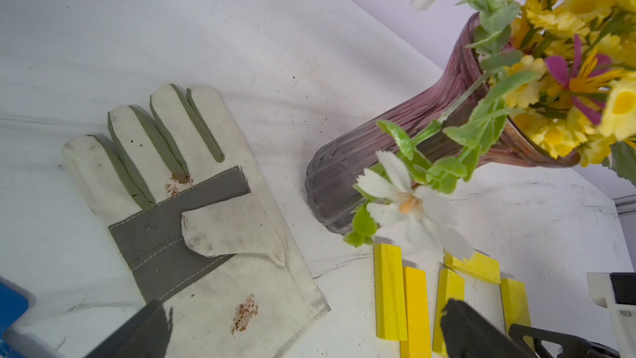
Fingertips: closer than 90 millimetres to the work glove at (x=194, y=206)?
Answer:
no
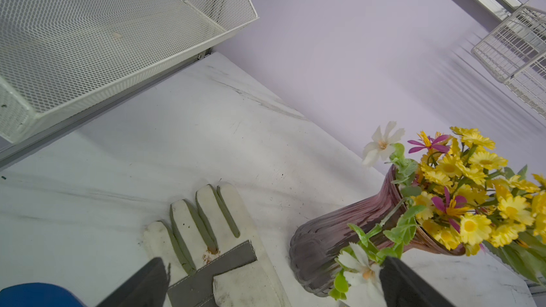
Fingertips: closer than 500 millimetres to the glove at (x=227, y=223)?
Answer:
yes
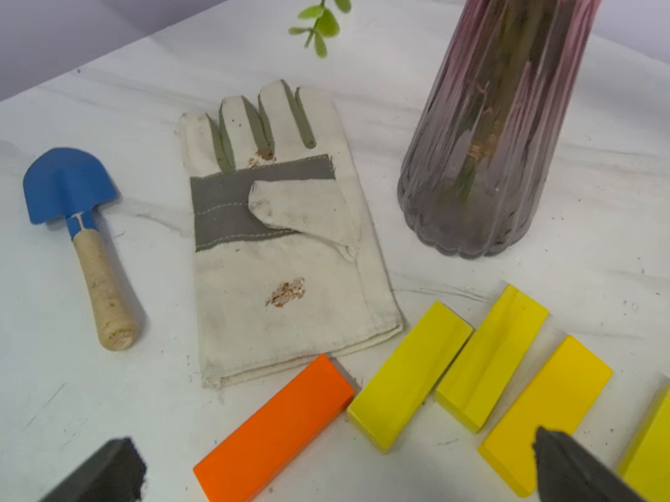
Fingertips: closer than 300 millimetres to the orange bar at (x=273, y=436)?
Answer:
yes
